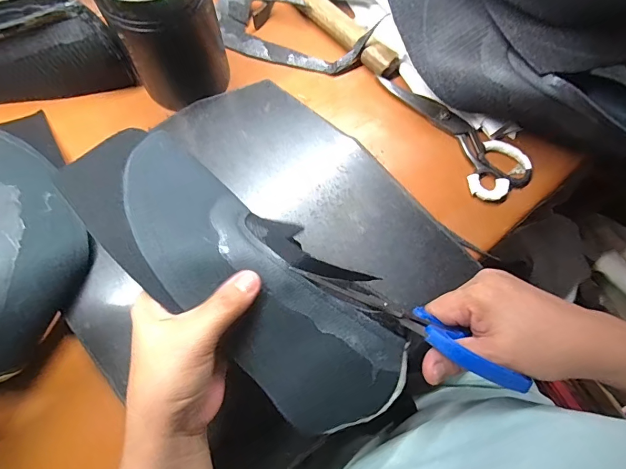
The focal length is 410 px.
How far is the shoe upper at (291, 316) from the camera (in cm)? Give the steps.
Edge pixels: (124, 173), (389, 406)
Physical size ≈ 25.1 cm
Apparent size = sqrt((389 - 124)^2 + (406 - 173)^2) = 353 px
Depth = focal length * physical size / apparent size = 410 * 25.1 / 353 = 29.2 cm
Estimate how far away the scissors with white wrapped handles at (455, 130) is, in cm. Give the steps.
Edge pixels: (377, 78), (532, 169)
Physical size ≈ 19.2 cm
Apparent size = sqrt((532 - 377)^2 + (169 - 78)^2) = 180 px
Depth = focal length * physical size / apparent size = 410 * 19.2 / 180 = 43.7 cm
